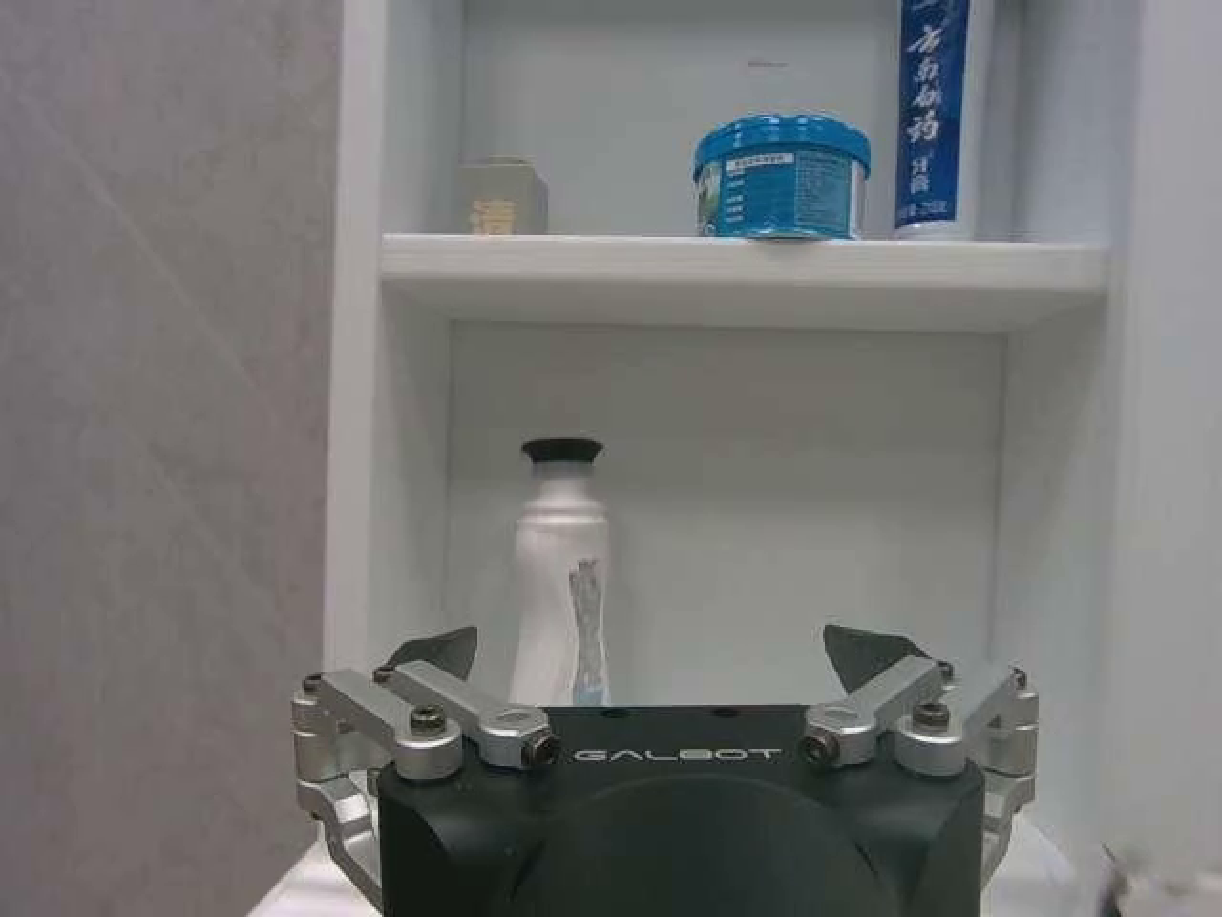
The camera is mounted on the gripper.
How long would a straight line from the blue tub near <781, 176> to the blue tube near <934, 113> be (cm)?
10.8 cm.
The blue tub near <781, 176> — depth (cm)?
26.6 cm.
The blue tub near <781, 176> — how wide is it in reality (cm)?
4.3 cm.
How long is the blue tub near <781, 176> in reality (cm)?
6.5 cm.
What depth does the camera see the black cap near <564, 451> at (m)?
0.313 m.
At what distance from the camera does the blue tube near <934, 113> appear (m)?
0.322 m.
